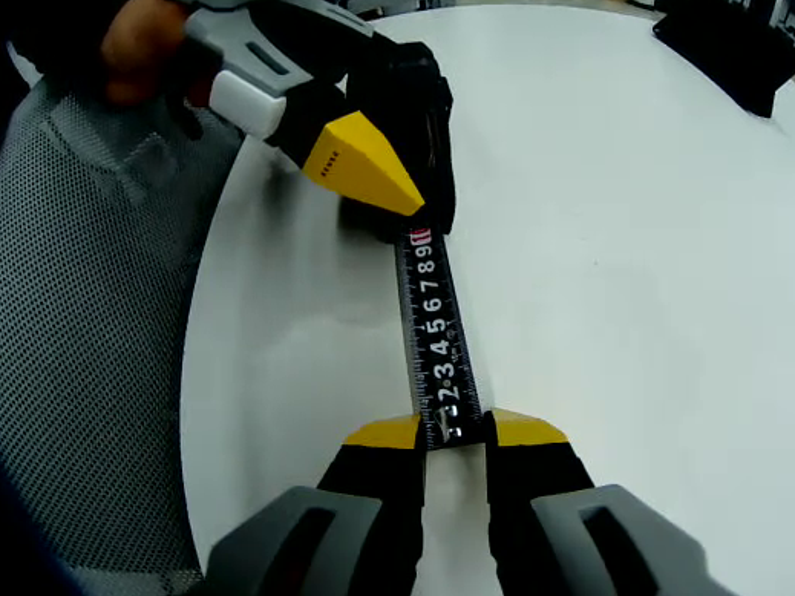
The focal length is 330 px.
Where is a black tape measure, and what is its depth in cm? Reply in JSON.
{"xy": [444, 391], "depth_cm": 11.9}
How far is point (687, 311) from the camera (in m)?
0.137
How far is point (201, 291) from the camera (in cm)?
16.6
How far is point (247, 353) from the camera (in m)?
0.144
